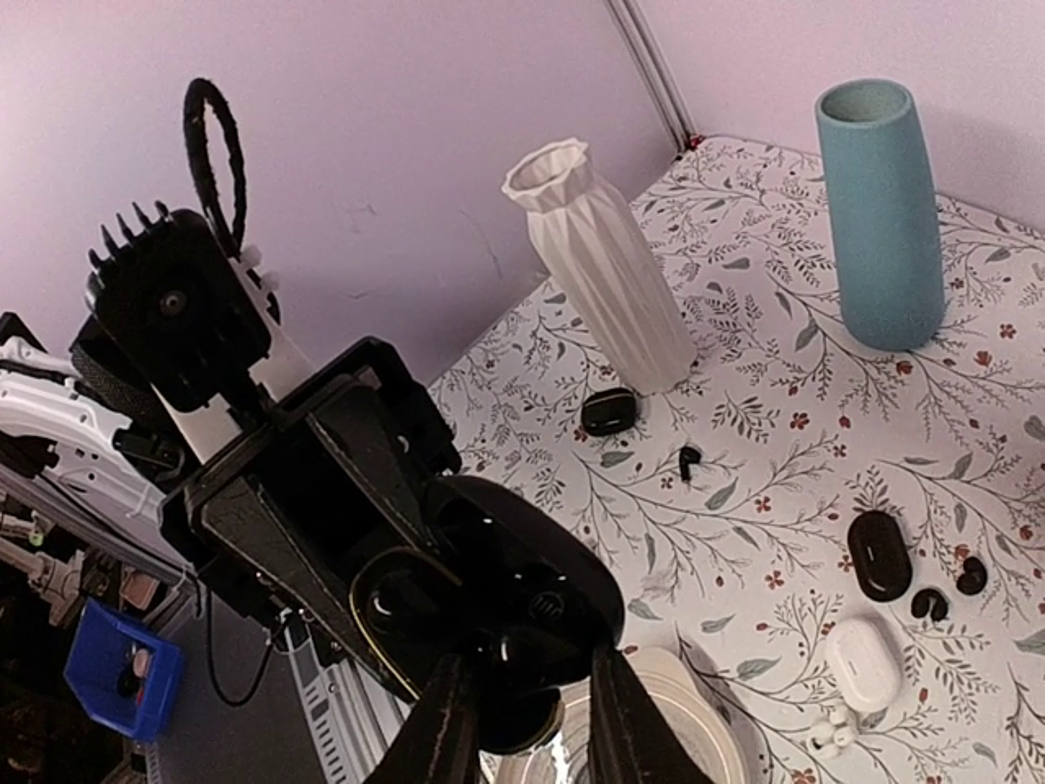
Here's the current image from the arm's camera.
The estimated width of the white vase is 3 in.
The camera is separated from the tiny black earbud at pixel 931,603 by 11 in.
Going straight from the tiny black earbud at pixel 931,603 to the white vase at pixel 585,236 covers 14 in.
